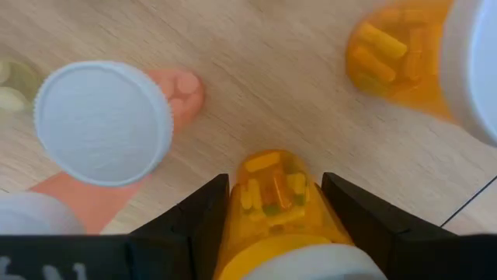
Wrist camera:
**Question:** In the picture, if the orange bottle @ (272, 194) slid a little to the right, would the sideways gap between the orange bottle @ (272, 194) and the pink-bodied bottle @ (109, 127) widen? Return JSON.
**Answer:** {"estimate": "yes"}

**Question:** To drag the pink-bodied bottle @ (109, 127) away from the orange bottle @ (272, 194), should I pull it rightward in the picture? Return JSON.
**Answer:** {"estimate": "no"}

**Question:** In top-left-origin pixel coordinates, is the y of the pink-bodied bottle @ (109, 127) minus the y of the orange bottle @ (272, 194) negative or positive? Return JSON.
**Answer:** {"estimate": "negative"}

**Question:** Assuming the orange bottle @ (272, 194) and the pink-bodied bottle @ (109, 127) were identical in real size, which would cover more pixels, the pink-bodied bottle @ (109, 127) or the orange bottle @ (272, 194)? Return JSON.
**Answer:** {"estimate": "the pink-bodied bottle"}

